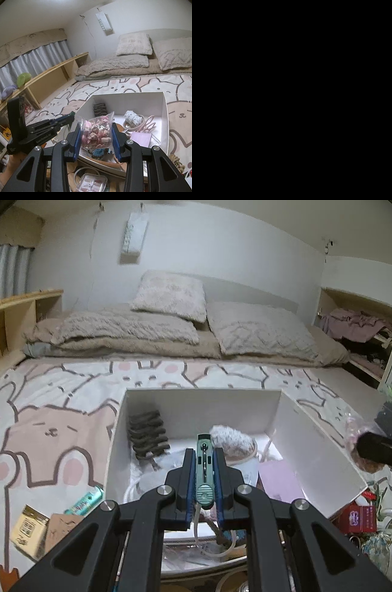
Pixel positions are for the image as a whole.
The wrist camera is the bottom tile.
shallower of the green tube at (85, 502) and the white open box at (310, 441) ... the green tube
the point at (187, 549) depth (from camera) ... 16.3 cm
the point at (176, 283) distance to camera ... 86.1 cm
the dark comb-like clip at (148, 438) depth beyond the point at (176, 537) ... 14.2 cm
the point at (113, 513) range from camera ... 5.9 cm
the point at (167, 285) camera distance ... 84.0 cm
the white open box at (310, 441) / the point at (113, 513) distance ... 32.1 cm
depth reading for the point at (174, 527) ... 6.4 cm
